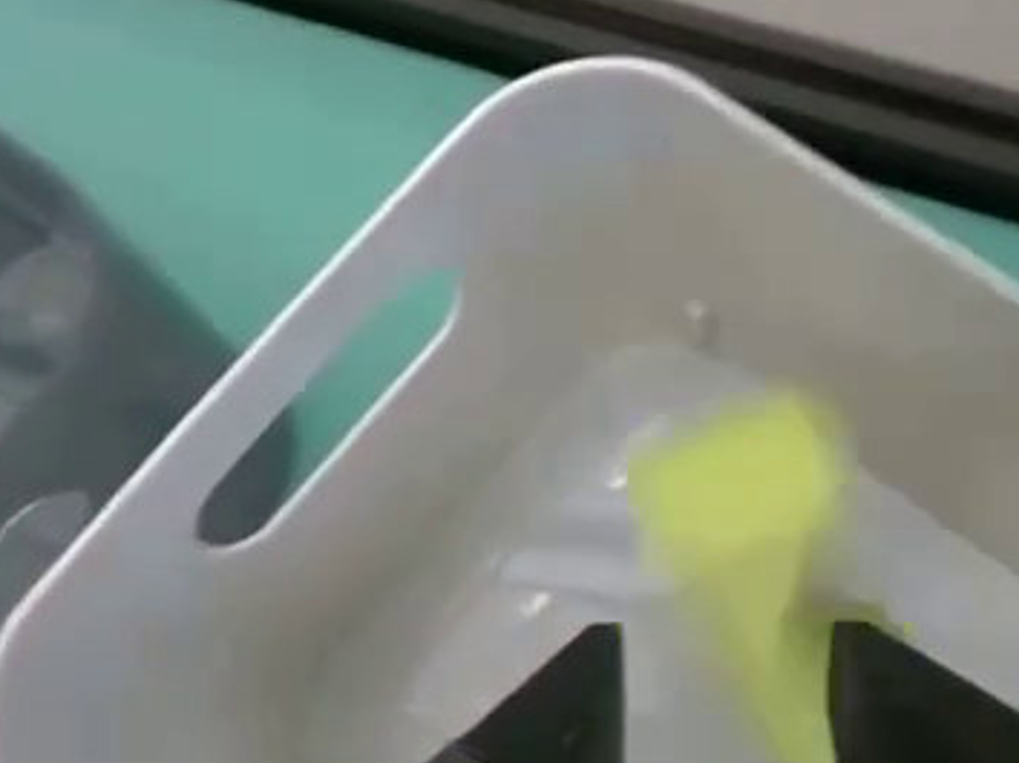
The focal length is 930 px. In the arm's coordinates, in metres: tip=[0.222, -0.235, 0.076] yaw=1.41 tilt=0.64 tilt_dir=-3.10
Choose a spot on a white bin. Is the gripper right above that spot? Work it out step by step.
White bin: pixel (220, 686)
Going straight down, the gripper lands at: (739, 690)
Offset right in the picture ≈ -0.089 m
Offset up in the picture ≈ 0.000 m
Picture right, in the arm's axes = (cos(yaw), sin(yaw)) = (cos(1.41), sin(1.41)) = (0.160, 0.987)
Picture up, in the arm's axes = (-sin(yaw), cos(yaw)) = (-0.987, 0.160)
Move = offset right × picture right + offset up × picture up = -0.089 × (0.160, 0.987) + 0.000 × (-0.987, 0.160) = (-0.014, -0.088) m
Target = tip + move = (0.222, -0.235) + (-0.014, -0.088) = (0.208, -0.323) m
Length of the move = √((-0.014)² + (-0.088)²) = 0.089 m
Lined up (within 0.02 m)? 0.089 ≥ 0.02, so no
